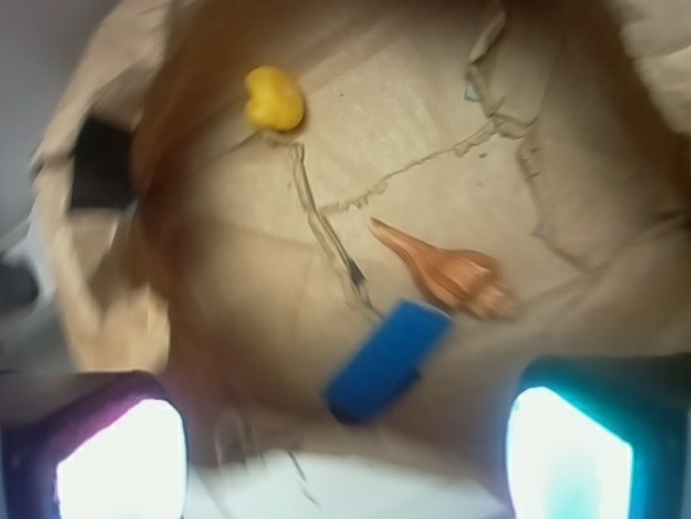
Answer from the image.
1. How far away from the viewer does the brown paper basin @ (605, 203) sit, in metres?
0.199 m
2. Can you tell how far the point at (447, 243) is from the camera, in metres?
0.212 m
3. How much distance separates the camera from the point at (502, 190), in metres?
0.209 m
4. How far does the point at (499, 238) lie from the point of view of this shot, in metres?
0.210 m
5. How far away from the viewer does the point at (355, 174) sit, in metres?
0.214 m
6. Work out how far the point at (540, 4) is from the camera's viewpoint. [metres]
0.190 m
